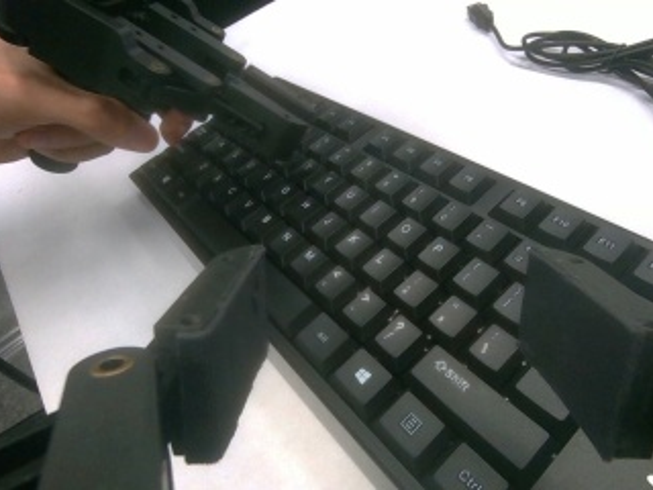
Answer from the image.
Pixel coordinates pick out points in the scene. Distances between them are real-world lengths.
What distance is there between the spot at pixel (x=629, y=84) and the spot at pixel (x=221, y=384)?
28.9 cm
How far from the camera would you say the spot at pixel (x=619, y=292) is?
7.3 cm, roughly.
Tell me the distance from the viewpoint to the spot at pixel (x=254, y=344).
Depth: 8.8 cm.
